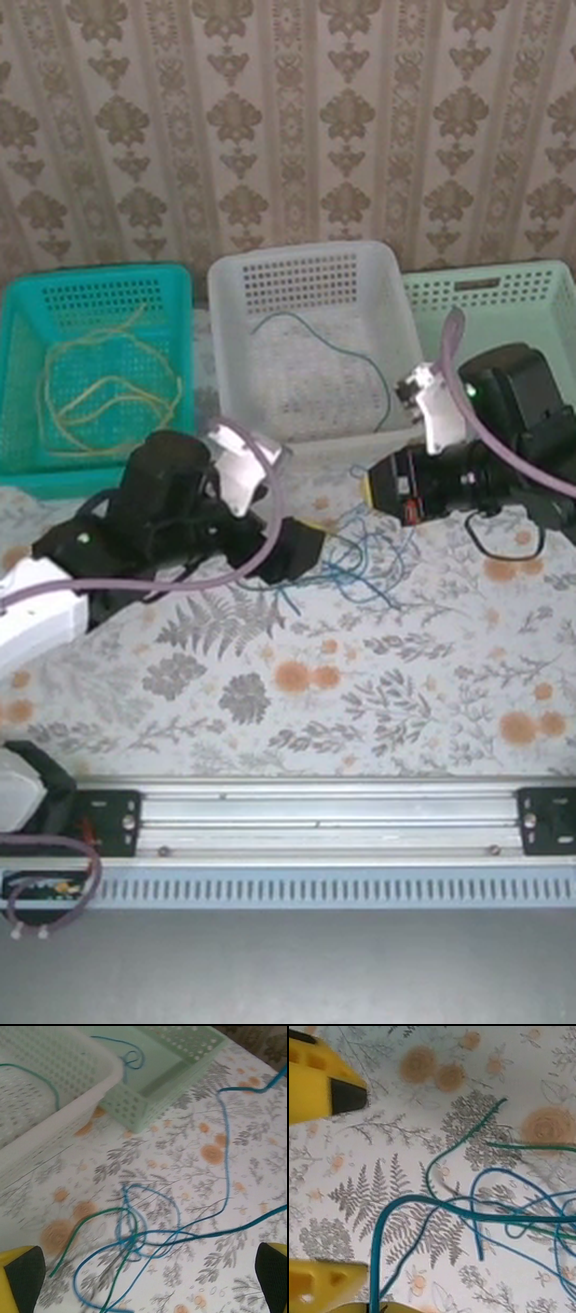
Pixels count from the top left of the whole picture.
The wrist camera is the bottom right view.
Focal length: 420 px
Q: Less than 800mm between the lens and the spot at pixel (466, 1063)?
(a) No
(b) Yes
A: b
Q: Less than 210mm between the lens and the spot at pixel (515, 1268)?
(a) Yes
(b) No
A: b
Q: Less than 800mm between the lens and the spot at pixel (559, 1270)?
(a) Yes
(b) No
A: a
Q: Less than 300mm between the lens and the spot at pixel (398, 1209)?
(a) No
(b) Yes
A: a
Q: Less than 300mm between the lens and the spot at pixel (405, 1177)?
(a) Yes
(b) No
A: b
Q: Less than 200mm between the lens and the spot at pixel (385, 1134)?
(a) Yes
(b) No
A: b
